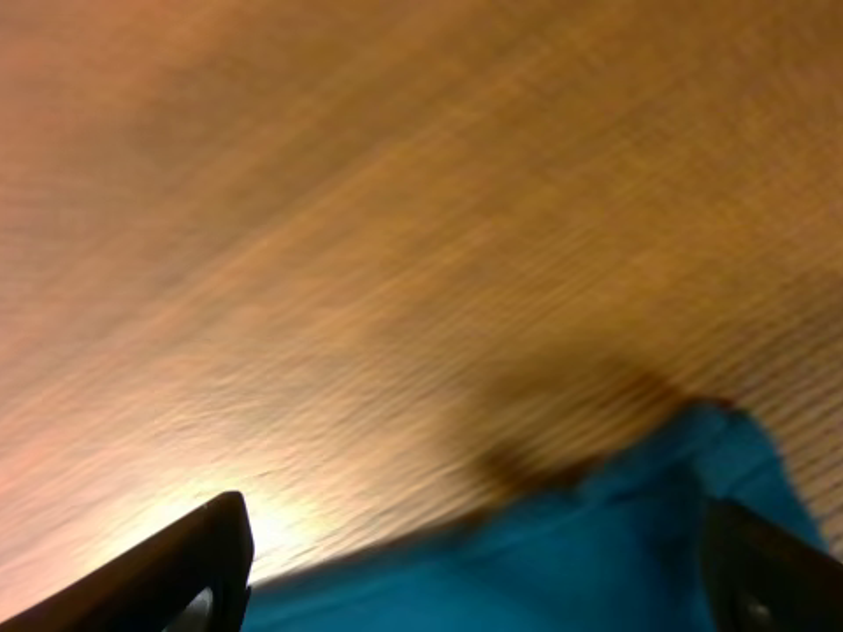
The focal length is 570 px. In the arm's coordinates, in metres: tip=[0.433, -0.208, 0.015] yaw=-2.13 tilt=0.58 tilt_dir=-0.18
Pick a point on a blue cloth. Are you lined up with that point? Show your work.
Blue cloth: at (580, 562)
Going straight down, the gripper lands at: (516, 491)
Gap right in the image ≈ 0.013 m
Gap up in the image ≈ -0.014 m
Image right, in the arm's axes = (cos(yaw), sin(yaw)) = (cos(-2.13), sin(-2.13)) = (-0.531, -0.848)
Image up, in the arm's axes = (-sin(yaw), cos(yaw)) = (0.848, -0.531)
Move = gap right * image right + gap up * image up = 0.013 * (-0.531, -0.848) + (-0.014) * (0.848, -0.531) = (-0.019, -0.004) m
Goal = tip + move = (0.433, -0.208) + (-0.019, -0.004) = (0.414, -0.212) m
Length of the move = sqrt((-0.019)^2 + (-0.004)^2) = 0.019 m
Lined up (within 0.02 m)? 0.019 < 0.02, so yes
